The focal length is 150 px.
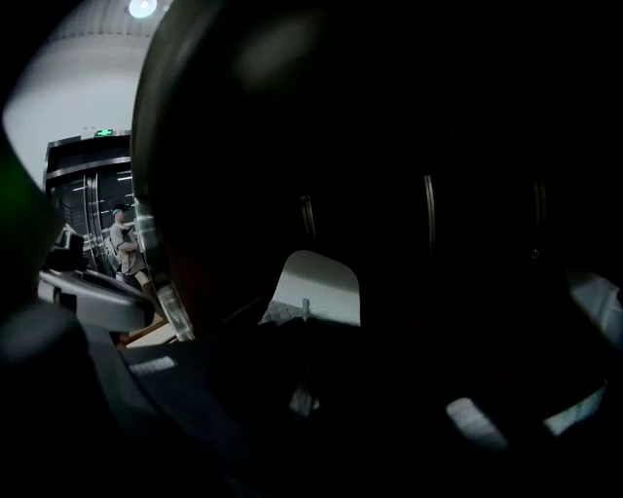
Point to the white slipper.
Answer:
[316,287]

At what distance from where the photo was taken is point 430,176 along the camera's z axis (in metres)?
0.27

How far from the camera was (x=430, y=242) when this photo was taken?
309 millimetres

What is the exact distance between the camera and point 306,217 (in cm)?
49.3

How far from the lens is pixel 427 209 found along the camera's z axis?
29.7 cm
